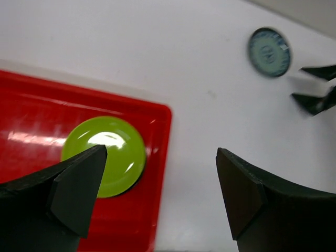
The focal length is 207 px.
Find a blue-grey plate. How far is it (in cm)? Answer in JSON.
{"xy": [269, 52], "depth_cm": 60.5}
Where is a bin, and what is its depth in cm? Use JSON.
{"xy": [31, 120], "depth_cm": 40.5}
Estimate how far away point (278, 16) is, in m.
0.636
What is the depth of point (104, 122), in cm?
40.1
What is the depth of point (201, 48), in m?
0.543
